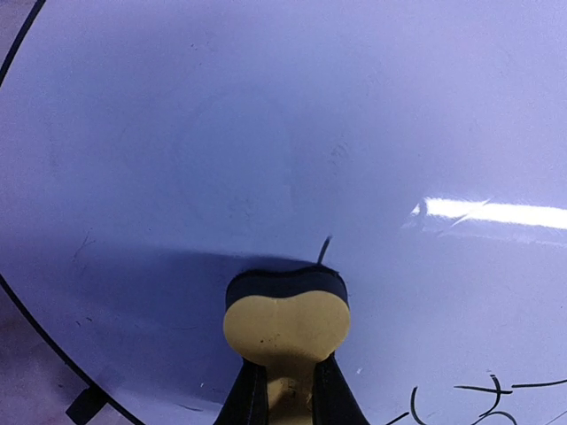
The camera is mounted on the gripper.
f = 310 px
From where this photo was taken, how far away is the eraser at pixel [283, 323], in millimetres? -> 80 millimetres.
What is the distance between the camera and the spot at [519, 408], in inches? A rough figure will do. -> 4 inches.
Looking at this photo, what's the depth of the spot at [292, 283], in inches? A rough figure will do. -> 3 inches.
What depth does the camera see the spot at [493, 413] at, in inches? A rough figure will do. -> 4 inches.
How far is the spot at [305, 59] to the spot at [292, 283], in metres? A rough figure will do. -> 0.07 metres.
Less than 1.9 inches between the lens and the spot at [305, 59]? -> No.
